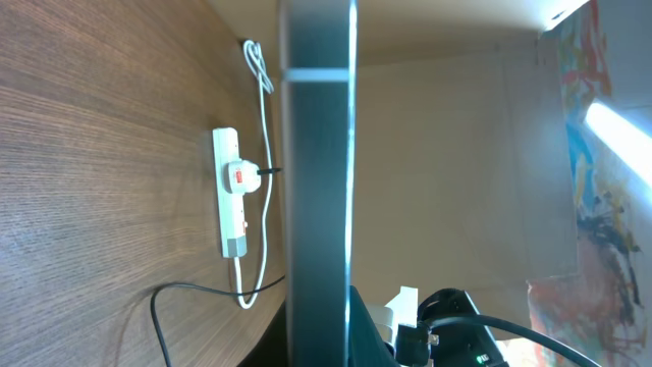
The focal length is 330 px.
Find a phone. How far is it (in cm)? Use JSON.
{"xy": [318, 153], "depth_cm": 5.3}
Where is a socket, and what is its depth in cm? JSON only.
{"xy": [233, 199], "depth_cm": 51.0}
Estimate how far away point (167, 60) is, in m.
0.398
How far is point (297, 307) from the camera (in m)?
0.059
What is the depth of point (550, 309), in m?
2.410
